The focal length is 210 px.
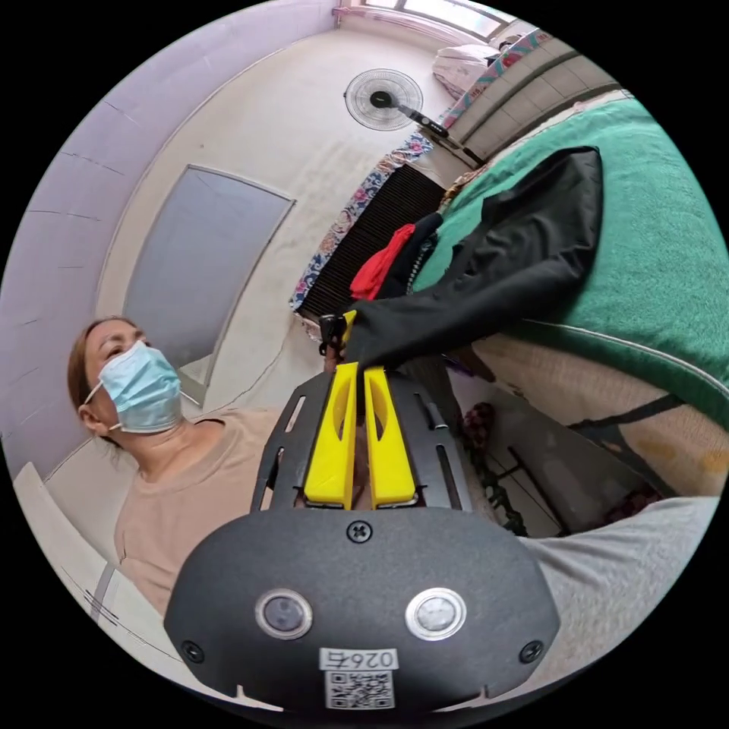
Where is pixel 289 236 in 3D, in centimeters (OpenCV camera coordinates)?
(-54.5, -93.8, 129.0)

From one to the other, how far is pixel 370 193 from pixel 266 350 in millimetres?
1338

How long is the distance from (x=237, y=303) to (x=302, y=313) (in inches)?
21.62

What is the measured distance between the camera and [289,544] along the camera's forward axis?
1.59 inches

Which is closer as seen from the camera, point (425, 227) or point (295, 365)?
point (425, 227)

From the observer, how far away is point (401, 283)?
0.819 metres

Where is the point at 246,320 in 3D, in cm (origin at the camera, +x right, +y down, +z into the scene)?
(-89.1, -36.4, 141.8)

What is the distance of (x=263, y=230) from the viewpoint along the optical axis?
4.077ft

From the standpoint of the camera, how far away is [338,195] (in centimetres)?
122.8

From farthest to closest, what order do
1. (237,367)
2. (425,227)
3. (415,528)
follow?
(237,367), (425,227), (415,528)

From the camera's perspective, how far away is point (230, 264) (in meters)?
1.276

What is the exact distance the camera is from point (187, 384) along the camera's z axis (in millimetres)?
1476

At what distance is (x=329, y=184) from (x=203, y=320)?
4.597 ft

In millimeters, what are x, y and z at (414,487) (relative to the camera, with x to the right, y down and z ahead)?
(15, 37, 61)

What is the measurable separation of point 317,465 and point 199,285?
1865 millimetres

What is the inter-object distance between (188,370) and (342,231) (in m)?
1.647

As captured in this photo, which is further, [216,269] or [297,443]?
[216,269]

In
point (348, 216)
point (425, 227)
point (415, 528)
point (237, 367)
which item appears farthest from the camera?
point (237, 367)

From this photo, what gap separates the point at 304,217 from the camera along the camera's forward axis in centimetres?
125.8

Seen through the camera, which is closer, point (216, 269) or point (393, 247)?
point (393, 247)

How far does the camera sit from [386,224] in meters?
1.228

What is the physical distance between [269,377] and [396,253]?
1.269 metres

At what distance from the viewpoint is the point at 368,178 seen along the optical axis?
3.640 ft
